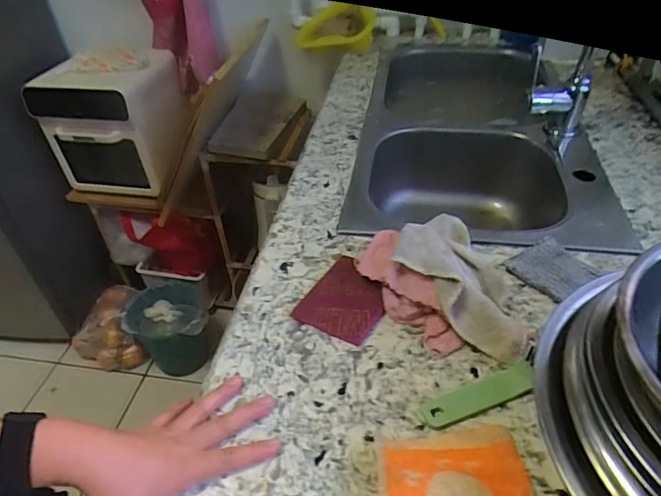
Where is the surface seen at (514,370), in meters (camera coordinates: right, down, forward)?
(0.173, 0.115, 0.448)

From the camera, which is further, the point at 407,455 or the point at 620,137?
the point at 620,137

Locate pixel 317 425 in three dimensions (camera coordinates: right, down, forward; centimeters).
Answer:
(-1.2, 15.9, 42.6)

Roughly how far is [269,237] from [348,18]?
684 millimetres

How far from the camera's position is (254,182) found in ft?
4.326

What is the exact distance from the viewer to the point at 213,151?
3.882 feet

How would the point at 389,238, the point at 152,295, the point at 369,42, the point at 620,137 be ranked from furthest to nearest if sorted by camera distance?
the point at 152,295, the point at 369,42, the point at 620,137, the point at 389,238

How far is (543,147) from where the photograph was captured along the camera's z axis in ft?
2.550

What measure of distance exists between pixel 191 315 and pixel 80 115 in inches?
23.50

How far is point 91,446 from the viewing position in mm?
350

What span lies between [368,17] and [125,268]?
1058 millimetres

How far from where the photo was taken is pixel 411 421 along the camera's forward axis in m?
0.425

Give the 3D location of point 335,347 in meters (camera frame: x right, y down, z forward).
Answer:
(0.005, 0.102, 0.488)

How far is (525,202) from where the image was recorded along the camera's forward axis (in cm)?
83.9

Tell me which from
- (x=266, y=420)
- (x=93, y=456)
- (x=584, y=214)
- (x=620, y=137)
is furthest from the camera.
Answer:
(x=620, y=137)

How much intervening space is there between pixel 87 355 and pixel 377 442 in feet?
4.334

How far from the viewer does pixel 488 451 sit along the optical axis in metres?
0.387

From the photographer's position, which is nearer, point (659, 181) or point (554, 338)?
point (554, 338)

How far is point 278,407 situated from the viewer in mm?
441

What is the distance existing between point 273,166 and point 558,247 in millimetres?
792

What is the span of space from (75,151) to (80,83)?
13.62 inches

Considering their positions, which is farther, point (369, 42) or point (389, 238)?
point (369, 42)

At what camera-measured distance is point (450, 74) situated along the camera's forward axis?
3.438 ft
